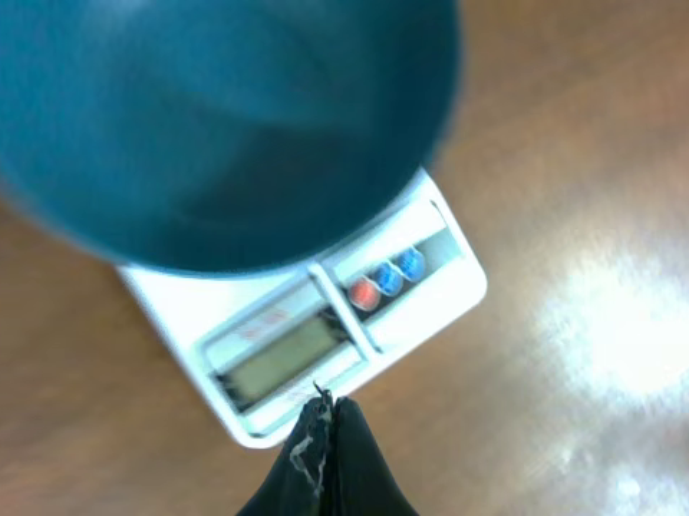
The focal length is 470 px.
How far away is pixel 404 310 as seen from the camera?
24.4cm

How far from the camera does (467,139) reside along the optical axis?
278 mm

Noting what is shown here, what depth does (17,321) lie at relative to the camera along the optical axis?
0.740 ft

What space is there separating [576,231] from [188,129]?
9.07 inches

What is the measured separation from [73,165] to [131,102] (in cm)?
4.6

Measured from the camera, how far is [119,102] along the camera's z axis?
0.20 meters

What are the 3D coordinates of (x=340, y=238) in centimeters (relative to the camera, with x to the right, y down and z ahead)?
(-0.1, -0.7, 15.8)

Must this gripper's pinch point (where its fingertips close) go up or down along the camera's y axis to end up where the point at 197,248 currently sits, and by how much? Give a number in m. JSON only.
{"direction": "up", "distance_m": 0.037}

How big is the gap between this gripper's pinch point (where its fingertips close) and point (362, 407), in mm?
165

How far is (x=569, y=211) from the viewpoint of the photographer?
0.29 metres

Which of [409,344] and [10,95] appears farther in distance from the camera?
[409,344]

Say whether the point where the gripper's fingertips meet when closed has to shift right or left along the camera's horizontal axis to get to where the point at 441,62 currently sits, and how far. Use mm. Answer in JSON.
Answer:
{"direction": "right", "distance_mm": 38}

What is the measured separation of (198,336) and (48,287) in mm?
82

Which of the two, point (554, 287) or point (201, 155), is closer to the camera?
point (201, 155)

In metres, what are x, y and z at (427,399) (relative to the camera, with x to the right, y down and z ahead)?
(0.046, 0.079, 0.260)

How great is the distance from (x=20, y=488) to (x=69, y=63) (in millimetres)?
197

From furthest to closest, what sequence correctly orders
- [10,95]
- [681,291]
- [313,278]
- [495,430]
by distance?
[681,291], [495,430], [313,278], [10,95]

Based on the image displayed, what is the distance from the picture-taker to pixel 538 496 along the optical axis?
0.27 meters

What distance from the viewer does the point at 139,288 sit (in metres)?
0.22

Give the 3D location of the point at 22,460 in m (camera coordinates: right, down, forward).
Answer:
(-0.155, 0.098, 0.221)

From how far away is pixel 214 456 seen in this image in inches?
9.32

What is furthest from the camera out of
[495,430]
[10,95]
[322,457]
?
[495,430]

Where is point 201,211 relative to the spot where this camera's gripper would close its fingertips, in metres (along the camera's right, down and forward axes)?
(-0.061, -0.054, 0.109)

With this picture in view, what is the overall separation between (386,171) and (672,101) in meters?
0.24

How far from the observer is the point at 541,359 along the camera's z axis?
0.903 feet

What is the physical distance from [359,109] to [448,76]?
0.06 metres

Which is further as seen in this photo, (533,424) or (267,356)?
(533,424)
